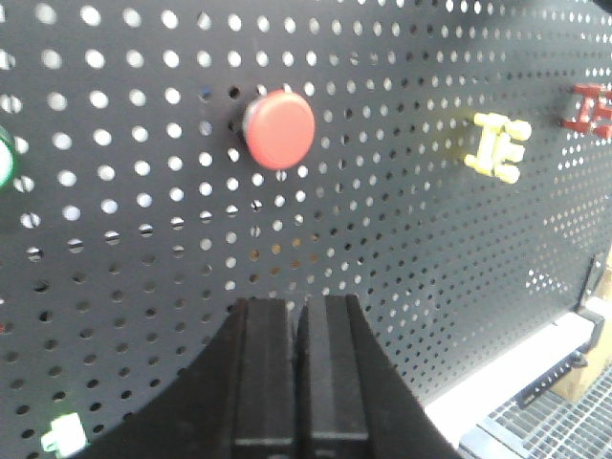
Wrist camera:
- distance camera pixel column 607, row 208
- about 63.8 cm
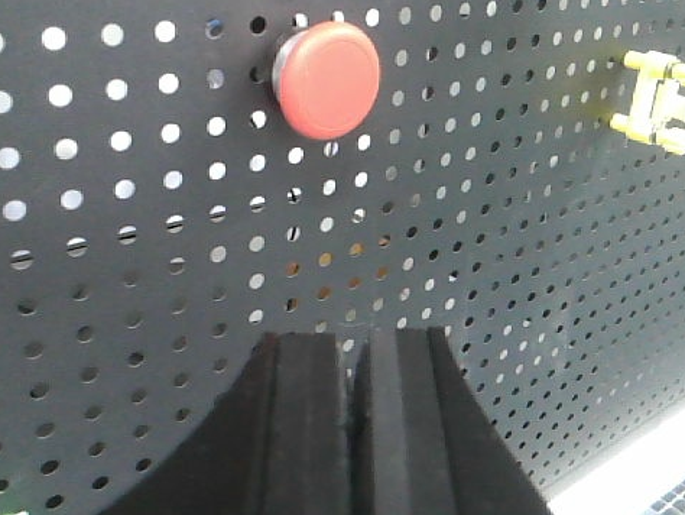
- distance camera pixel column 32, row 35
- about 19.4 cm
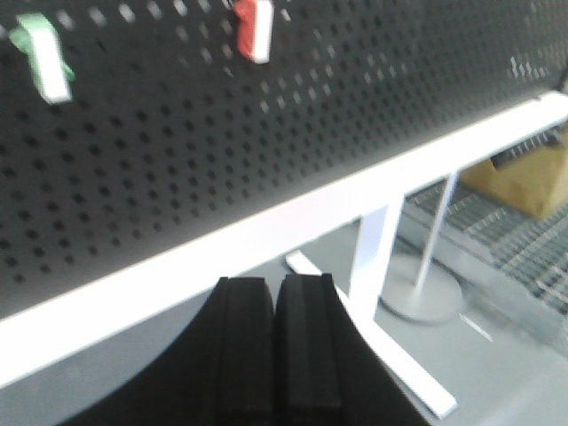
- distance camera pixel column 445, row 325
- about 134.6 cm
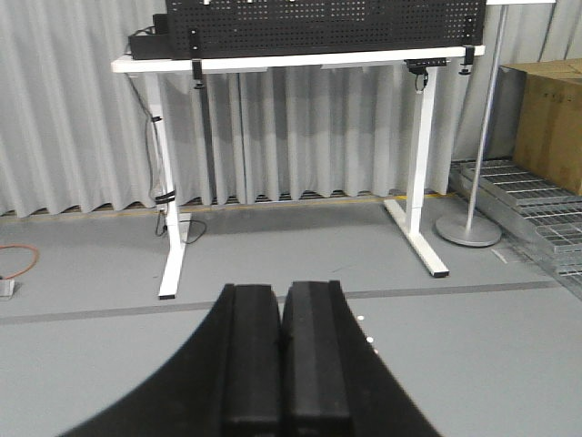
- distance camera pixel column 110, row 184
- about 224.7 cm
